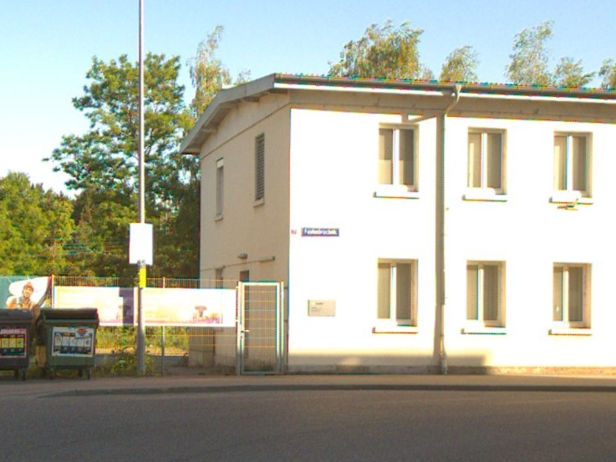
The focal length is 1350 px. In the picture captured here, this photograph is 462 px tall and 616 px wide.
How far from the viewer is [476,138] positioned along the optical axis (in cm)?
3301

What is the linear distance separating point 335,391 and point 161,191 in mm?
41167

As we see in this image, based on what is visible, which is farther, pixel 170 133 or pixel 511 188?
pixel 170 133

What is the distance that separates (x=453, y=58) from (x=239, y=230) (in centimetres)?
3515

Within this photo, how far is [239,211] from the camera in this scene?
36.6 meters

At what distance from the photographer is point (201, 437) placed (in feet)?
54.1

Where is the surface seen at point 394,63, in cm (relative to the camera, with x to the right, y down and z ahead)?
(403, -756, 6507)

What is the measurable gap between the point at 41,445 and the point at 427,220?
60.8ft

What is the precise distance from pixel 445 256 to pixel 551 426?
471 inches

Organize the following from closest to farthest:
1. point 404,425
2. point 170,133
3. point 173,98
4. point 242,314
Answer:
point 404,425
point 242,314
point 170,133
point 173,98

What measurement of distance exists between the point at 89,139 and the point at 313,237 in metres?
37.7

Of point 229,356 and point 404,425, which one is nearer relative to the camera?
point 404,425

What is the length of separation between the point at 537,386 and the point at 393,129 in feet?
22.3

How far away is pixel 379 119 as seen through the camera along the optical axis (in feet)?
105

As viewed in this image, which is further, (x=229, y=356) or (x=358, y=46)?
(x=358, y=46)

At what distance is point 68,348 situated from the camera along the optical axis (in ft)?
92.0

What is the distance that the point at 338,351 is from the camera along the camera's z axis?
3144 cm

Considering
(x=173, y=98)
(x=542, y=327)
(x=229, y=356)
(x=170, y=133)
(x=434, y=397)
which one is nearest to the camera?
(x=434, y=397)

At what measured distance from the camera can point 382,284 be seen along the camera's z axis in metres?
32.3

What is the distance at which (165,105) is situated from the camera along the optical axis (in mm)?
65742

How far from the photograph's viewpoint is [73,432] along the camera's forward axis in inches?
649

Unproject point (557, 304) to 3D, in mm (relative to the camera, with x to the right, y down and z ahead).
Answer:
(6071, 1724, 33427)

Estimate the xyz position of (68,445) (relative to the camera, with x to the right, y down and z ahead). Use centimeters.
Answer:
(-268, 230, 1492)
